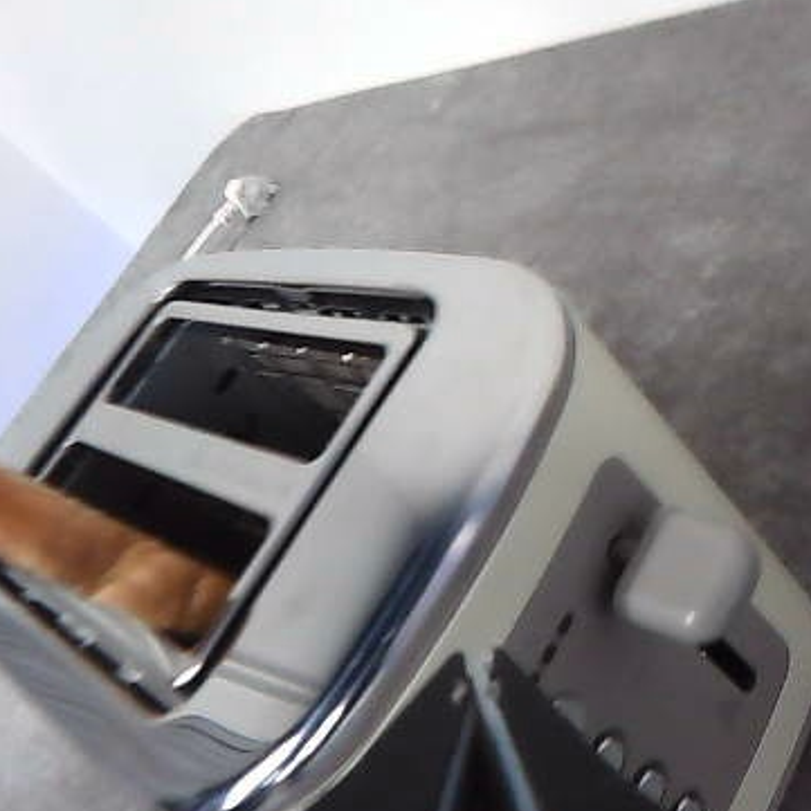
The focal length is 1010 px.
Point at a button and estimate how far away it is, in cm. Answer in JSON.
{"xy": [679, 578], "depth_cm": 22.0}
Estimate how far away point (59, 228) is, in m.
1.290
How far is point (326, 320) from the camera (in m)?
0.281
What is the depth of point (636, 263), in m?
0.516
